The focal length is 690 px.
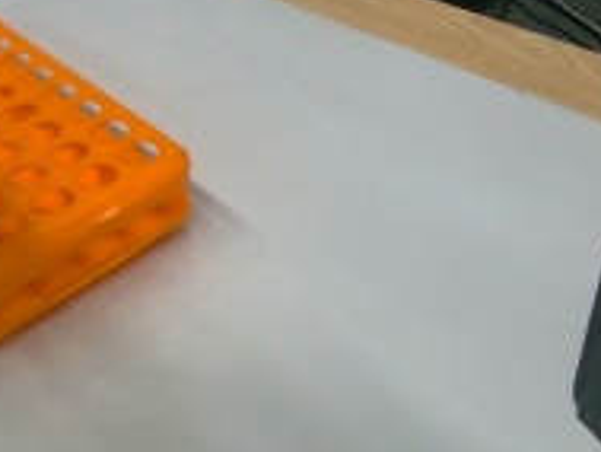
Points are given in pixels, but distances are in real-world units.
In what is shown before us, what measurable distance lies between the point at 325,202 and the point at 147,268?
0.307 ft

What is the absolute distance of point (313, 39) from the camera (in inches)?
17.89

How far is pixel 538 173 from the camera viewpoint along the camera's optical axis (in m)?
0.363

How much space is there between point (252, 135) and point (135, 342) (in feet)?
0.481

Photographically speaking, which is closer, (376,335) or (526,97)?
(376,335)

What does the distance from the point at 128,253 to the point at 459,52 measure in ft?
0.931

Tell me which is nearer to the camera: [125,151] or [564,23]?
[125,151]

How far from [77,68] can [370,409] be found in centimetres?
29.1

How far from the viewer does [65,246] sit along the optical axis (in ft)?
0.853

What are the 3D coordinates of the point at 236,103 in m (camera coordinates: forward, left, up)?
(0.403, 0.038, 0.071)

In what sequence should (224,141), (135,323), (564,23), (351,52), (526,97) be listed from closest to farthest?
(135,323), (224,141), (526,97), (351,52), (564,23)

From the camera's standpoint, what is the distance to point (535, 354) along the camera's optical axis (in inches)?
11.26

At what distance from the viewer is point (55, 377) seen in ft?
0.876

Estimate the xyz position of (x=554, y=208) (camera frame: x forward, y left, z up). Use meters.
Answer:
(0.345, -0.114, 0.008)

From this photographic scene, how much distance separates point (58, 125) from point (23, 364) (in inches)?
4.39

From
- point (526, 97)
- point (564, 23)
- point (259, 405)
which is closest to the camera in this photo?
point (259, 405)

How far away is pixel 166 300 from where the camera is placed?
0.978ft

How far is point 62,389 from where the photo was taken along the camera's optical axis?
263 mm

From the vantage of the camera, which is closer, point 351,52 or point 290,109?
point 290,109

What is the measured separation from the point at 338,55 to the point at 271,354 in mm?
226

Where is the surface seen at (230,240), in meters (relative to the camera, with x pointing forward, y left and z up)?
(0.325, 0.034, -0.007)

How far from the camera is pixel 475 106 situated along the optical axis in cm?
40.2

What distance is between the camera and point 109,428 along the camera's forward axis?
0.829 ft
